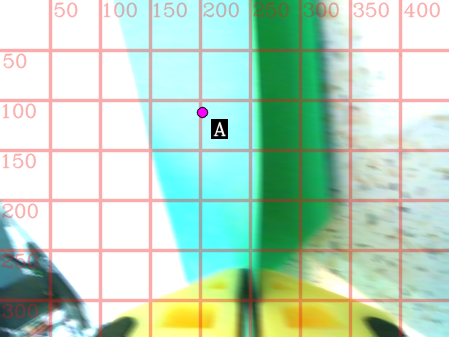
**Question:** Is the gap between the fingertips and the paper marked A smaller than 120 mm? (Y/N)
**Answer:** Y

